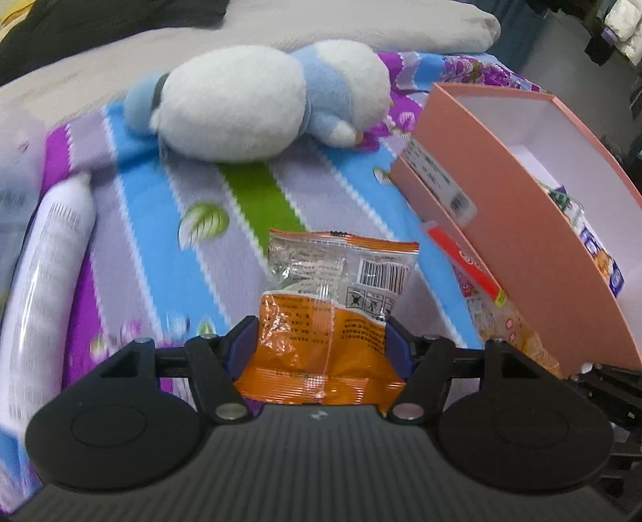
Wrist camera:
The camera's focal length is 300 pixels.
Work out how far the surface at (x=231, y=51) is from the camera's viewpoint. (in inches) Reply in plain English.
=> About 7.8 in.
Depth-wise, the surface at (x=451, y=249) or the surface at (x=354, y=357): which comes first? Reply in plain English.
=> The surface at (x=354, y=357) is closer.
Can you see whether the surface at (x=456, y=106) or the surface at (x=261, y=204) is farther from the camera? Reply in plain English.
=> The surface at (x=261, y=204), it's more distant.
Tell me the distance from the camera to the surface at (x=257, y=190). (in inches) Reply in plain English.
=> 10.0 in, roughly.
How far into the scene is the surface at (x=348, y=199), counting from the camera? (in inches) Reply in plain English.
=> Close to 10.7 in.
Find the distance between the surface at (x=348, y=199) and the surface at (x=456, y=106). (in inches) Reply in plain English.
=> Approximately 5.0 in.
